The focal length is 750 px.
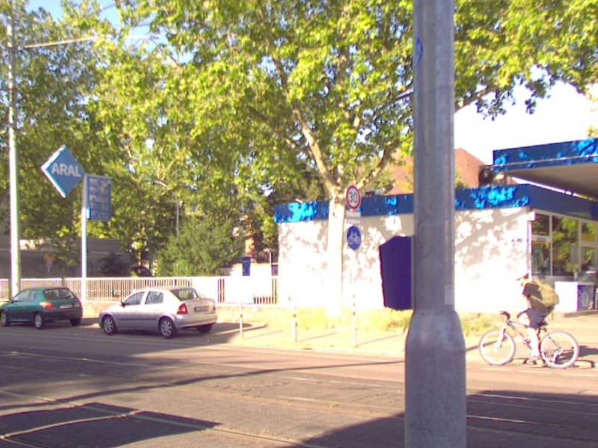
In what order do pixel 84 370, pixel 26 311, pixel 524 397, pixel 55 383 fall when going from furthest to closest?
pixel 26 311
pixel 84 370
pixel 55 383
pixel 524 397

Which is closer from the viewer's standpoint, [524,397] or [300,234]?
[524,397]

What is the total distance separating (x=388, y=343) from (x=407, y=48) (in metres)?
16.6

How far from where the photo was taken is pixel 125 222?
61.2m

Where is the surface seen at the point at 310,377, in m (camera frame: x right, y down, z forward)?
(0.15, 2.14, 10.67)

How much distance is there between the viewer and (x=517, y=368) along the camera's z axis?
1365cm

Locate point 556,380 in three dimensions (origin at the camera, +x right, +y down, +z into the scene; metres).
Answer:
(3.73, 2.23, 11.19)

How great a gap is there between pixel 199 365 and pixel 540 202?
1528cm

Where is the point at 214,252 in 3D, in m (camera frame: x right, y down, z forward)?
(-3.57, 1.16, 31.13)

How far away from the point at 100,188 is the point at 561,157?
1835cm

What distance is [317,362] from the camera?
14048mm

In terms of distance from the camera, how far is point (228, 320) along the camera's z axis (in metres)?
25.0

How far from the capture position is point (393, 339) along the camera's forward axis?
18.9m

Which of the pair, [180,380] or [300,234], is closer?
[180,380]

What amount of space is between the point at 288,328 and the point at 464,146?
20.0 meters

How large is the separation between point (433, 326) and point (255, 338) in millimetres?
4696

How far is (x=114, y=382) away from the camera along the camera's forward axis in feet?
32.7

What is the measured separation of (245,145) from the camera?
24.3 metres

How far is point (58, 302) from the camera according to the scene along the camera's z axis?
25.1m

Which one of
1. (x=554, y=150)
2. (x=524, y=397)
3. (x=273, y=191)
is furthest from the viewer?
(x=273, y=191)

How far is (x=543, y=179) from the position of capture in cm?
2635

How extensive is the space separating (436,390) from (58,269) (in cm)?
4751

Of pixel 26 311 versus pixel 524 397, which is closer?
pixel 524 397
